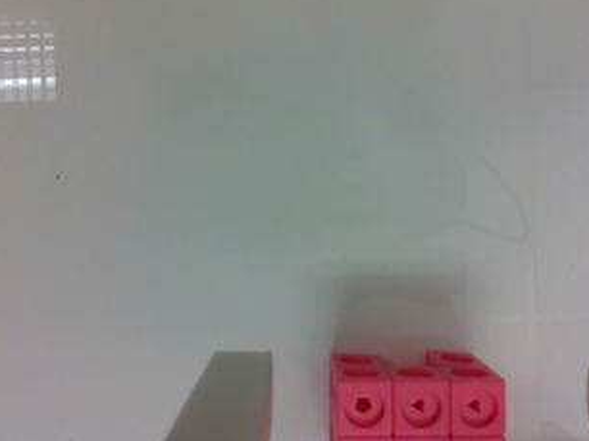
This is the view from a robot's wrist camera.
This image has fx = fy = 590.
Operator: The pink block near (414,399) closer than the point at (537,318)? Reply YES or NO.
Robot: YES
